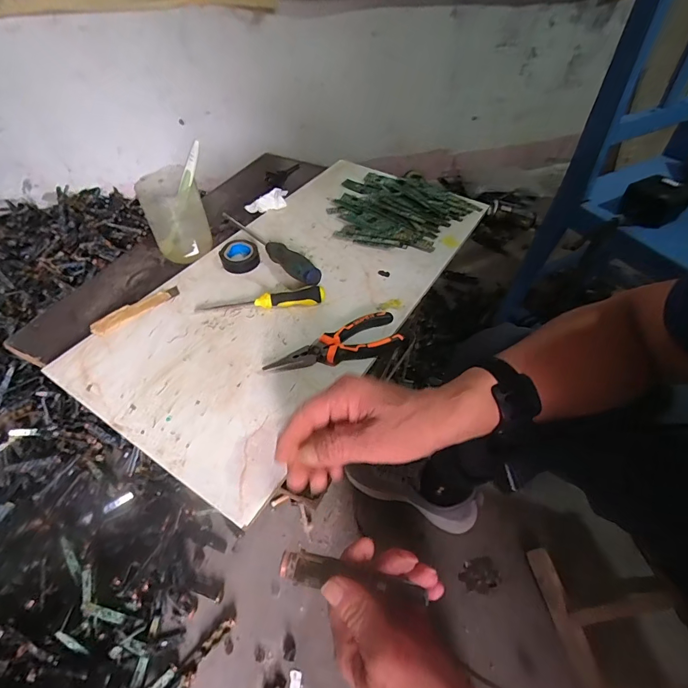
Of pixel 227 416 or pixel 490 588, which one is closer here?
pixel 227 416

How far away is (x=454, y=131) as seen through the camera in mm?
1147

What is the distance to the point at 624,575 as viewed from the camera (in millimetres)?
682

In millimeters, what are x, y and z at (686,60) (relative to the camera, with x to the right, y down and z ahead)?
(519, -431, 586)

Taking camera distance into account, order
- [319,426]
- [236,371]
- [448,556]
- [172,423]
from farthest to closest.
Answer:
[448,556] > [236,371] > [172,423] > [319,426]

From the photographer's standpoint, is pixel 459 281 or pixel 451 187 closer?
pixel 459 281

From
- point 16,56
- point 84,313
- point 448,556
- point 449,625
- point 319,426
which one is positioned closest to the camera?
point 319,426

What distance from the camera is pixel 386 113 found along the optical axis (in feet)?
3.610

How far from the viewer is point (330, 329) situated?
0.465 meters

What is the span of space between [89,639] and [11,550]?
0.215 m

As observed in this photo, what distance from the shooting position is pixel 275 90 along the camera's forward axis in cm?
109.1

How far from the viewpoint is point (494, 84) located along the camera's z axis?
101.1 cm

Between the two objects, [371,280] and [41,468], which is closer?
[371,280]

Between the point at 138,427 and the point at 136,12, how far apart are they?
102.4 cm

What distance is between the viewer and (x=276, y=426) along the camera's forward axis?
0.381 m

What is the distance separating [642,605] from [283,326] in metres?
0.648

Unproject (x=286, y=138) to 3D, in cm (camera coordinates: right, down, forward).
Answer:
(-18.4, -65.4, 123.2)

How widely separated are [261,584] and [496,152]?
4.227 ft

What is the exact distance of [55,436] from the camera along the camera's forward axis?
0.782 meters

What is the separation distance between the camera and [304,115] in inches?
45.70

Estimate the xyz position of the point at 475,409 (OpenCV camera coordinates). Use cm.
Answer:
(10.0, 5.0, 29.5)

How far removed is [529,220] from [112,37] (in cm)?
117.8

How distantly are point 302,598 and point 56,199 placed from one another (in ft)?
4.242
